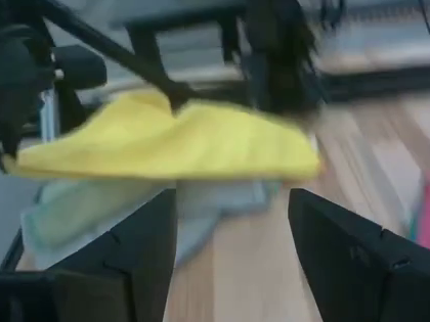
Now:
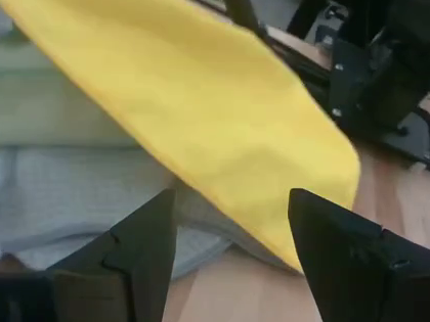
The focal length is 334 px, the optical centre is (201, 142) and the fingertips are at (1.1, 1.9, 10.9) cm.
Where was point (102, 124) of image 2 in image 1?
[128, 185]
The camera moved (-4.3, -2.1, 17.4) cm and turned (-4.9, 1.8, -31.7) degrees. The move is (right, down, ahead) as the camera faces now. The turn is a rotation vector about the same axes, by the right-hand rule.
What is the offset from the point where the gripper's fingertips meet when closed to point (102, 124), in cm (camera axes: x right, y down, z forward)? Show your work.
Same point in image 1: (128, 185)
Lens distortion: small, but the parallax is too slight for a reliable depth
Depth by eye ≈ 22.5 cm
Right of the camera = (x - centre x) · depth / focal length = (102 - 201) · 22.5 / 334 = -6.7 cm
Down from the camera = (y - centre y) · depth / focal length = (124 - 142) · 22.5 / 334 = -1.2 cm
From the fingertips = (right, down, depth) - fingertips = (-6.7, -1.2, 22.5) - (1.1, 1.9, 10.9) = (-7.8, -3.1, 11.6) cm
Between the fingers? no
